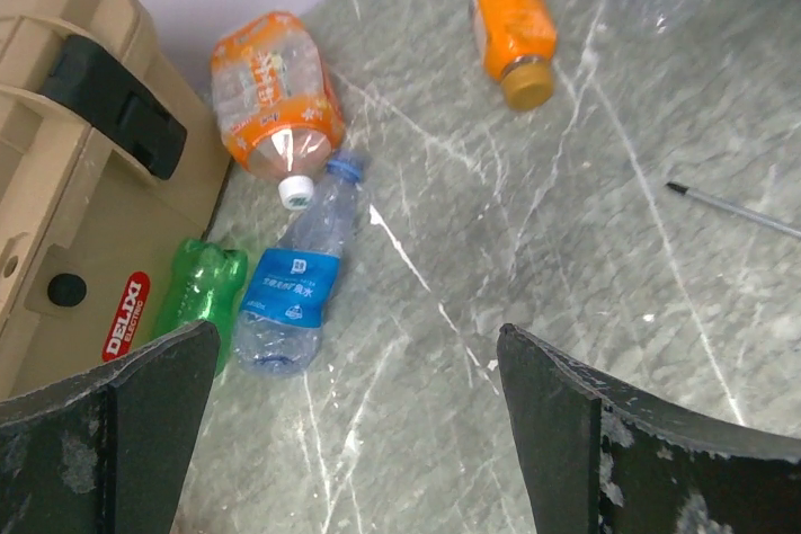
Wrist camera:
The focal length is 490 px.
### What's the depth of the toolbox seen at 63,157 in this frame?
12.0 inches

### What's the depth of the blue-capped bottle seen at 279,321 in this frame?
14.8 inches

### Determine the left-right offset of the toolbox seen at 63,157 from the fingertips.
7.6 inches to the left

### Based on this wrist cam shot, is the blue-capped bottle seen at 279,321 left of where the TCP is now? Answer yes or no.
yes

